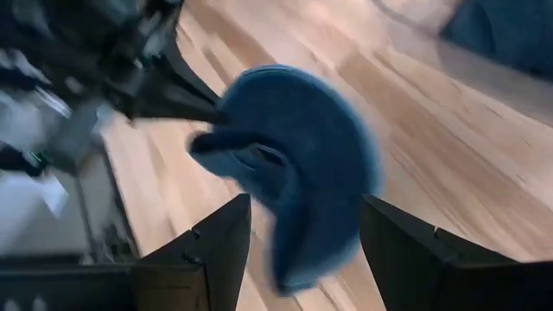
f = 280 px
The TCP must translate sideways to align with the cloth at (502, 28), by 208 millimeters right.
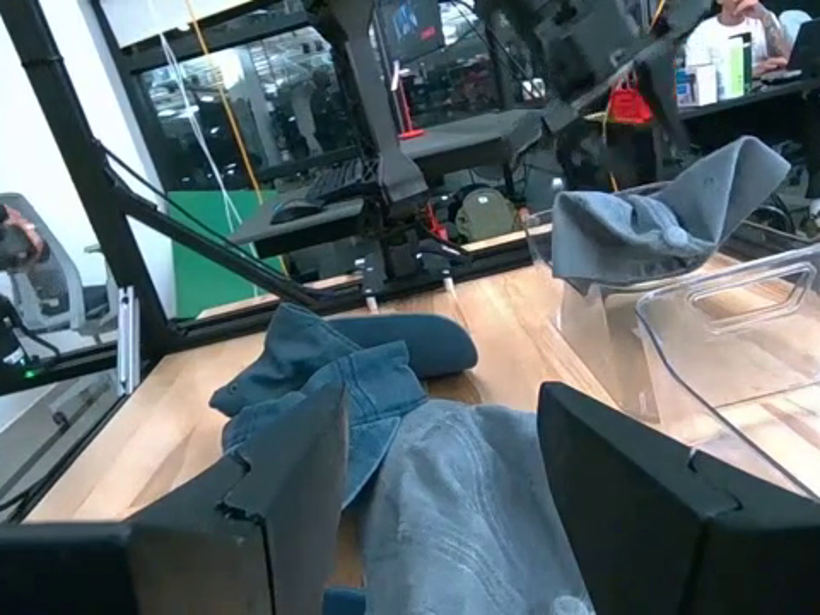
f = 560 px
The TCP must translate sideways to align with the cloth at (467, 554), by 20 millimeters right.
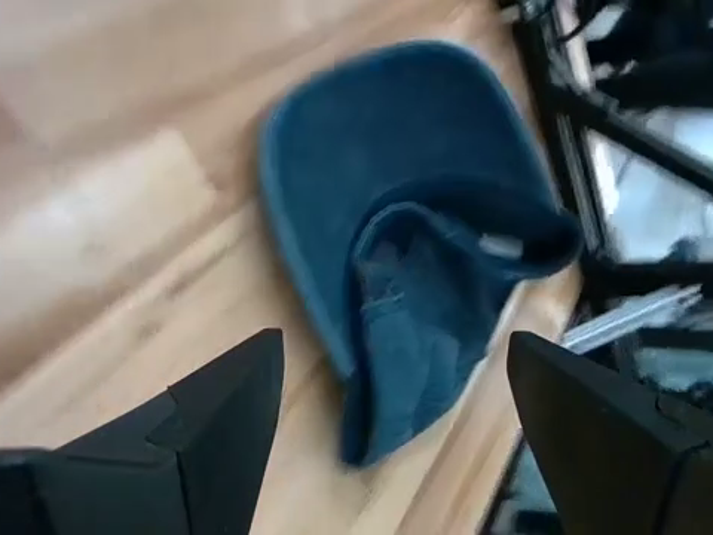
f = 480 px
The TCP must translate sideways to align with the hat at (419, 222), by 24 millimeters right.
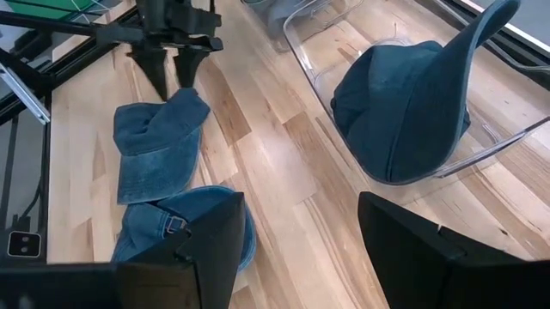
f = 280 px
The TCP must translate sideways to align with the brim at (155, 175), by 191 millimeters left.
